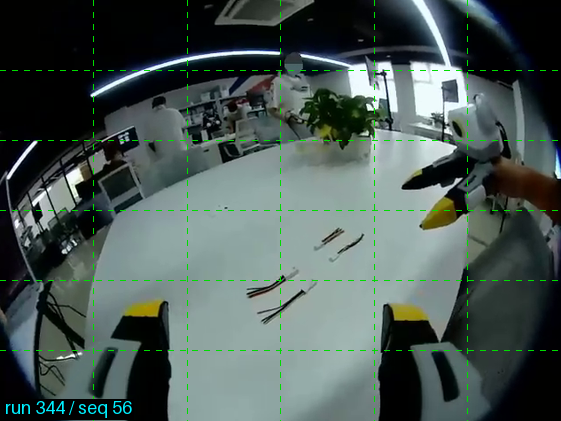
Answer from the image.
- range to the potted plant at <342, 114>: 64.4 cm
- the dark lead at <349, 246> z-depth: 32.7 cm
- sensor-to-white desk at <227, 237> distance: 41.6 cm
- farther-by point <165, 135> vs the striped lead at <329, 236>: 197.0 cm
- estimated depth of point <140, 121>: 346.1 cm
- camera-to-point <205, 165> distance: 113.6 cm
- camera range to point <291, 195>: 54.6 cm
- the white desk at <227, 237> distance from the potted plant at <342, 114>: 62.4 cm
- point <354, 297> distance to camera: 23.3 cm
